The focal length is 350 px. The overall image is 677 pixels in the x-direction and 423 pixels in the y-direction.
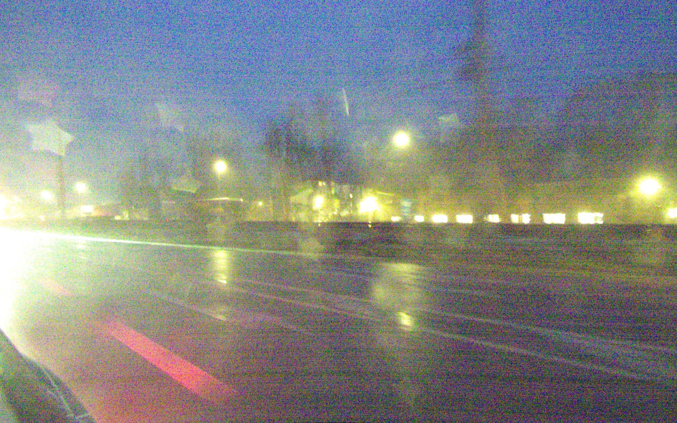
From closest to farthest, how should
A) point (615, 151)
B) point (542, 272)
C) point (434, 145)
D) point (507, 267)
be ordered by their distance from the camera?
point (542, 272) → point (507, 267) → point (615, 151) → point (434, 145)

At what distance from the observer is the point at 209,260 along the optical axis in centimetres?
1241

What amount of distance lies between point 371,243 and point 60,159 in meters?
47.1

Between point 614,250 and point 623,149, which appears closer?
point 614,250

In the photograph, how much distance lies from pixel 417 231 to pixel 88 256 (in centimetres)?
1391

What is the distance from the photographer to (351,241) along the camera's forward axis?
14594 millimetres

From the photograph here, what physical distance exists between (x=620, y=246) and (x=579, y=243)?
1303 millimetres

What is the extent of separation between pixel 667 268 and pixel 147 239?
24.8 m

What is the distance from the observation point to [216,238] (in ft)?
65.4

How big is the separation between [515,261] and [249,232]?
53.0 feet

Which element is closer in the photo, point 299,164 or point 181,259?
point 181,259

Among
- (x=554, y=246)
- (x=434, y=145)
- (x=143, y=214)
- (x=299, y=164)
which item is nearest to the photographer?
(x=554, y=246)

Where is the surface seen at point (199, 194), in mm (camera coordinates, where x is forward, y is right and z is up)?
(79977, -30503, 3588)

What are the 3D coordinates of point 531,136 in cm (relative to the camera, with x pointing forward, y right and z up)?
(3734, 2107, 759)

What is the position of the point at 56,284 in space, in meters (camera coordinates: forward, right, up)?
(8.16, -6.41, -1.68)

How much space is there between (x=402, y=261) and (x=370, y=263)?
3.48ft

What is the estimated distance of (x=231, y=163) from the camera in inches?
2865

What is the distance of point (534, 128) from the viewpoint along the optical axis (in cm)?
3694

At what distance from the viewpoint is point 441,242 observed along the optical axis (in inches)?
488

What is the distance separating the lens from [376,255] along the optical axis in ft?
39.4

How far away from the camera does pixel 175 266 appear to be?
11.1 m

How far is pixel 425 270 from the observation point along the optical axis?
35.1 ft

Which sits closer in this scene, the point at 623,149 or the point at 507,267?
the point at 507,267
